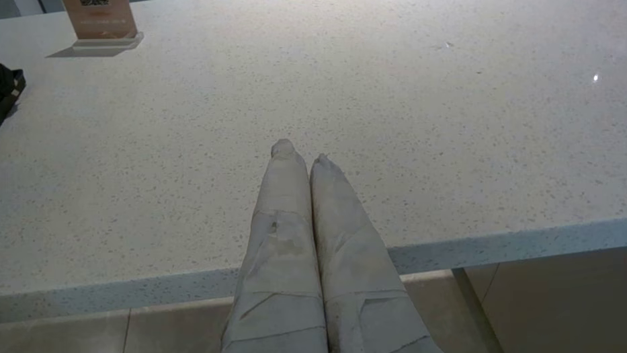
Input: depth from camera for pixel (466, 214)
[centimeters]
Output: about 33.2 cm
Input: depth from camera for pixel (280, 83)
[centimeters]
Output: about 48.0 cm
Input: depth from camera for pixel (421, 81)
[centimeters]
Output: about 47.5 cm
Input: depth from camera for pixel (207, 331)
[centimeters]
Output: about 119.8 cm
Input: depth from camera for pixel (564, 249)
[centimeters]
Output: about 33.8 cm
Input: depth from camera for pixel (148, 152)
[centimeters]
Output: about 38.8 cm
